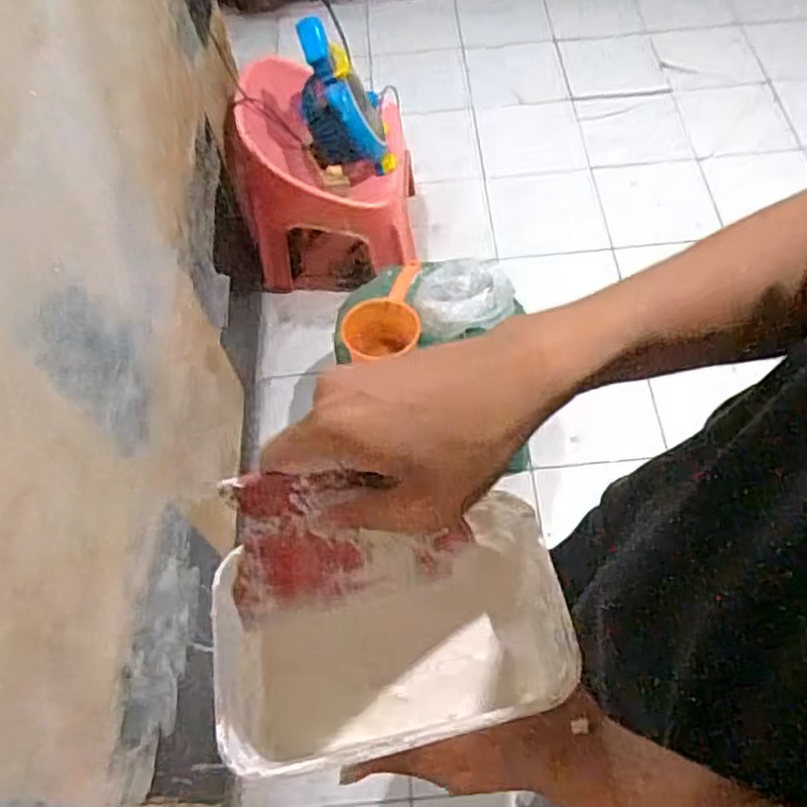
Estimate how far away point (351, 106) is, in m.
1.36
